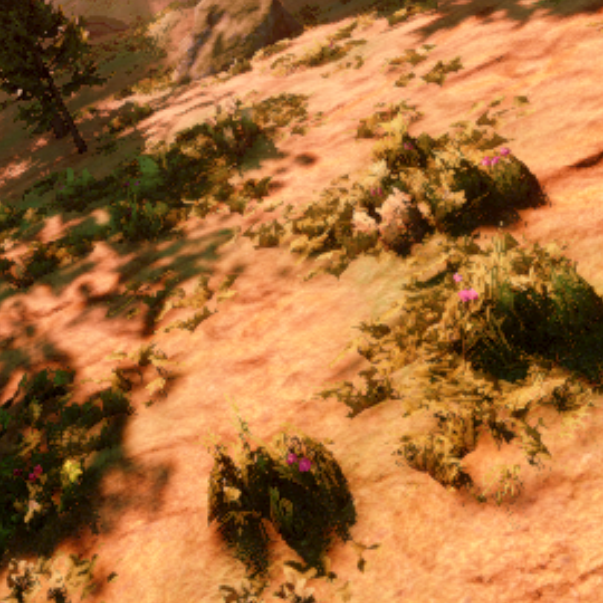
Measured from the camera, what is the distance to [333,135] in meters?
7.97

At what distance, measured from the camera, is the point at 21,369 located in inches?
234

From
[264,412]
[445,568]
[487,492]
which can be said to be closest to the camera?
[445,568]

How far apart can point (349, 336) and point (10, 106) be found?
19129 millimetres

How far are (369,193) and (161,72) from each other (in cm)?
1184

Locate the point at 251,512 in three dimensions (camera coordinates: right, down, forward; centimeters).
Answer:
(-27, 94, 351)

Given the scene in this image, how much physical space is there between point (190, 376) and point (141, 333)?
0.97m

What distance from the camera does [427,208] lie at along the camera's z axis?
5.52 metres

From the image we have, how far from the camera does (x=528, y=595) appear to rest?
2.94 metres

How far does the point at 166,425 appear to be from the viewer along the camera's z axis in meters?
4.60

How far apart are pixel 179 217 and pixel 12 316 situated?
202 centimetres

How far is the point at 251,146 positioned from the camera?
343 inches

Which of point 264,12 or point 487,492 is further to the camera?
point 264,12

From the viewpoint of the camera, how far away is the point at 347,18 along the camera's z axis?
43.9 ft

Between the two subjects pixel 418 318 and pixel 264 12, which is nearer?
pixel 418 318

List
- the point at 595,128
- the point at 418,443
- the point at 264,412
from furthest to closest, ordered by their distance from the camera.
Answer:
the point at 595,128 → the point at 264,412 → the point at 418,443

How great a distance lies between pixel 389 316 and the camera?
15.4 ft

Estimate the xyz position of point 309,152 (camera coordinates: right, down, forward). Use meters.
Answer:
(0.05, -1.66, 7.79)

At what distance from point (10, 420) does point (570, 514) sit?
3865 millimetres

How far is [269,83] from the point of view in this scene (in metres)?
11.3

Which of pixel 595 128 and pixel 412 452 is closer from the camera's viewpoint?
pixel 412 452

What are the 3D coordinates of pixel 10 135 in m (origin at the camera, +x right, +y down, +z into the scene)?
(-7.36, -4.20, 16.69)

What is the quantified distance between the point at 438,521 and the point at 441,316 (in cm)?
146
